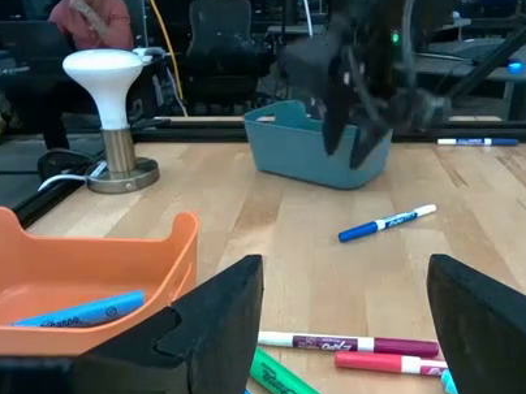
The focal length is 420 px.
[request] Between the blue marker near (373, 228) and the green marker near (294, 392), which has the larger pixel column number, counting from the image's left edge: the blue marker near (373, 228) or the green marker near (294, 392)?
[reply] the blue marker
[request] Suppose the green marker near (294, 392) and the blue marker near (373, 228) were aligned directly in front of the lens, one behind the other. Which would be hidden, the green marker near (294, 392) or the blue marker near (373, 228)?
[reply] the blue marker
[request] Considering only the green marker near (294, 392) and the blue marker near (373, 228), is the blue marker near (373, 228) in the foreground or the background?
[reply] the background
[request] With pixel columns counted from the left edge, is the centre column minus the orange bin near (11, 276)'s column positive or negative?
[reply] positive
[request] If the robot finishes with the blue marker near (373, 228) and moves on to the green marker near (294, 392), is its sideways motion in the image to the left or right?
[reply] left
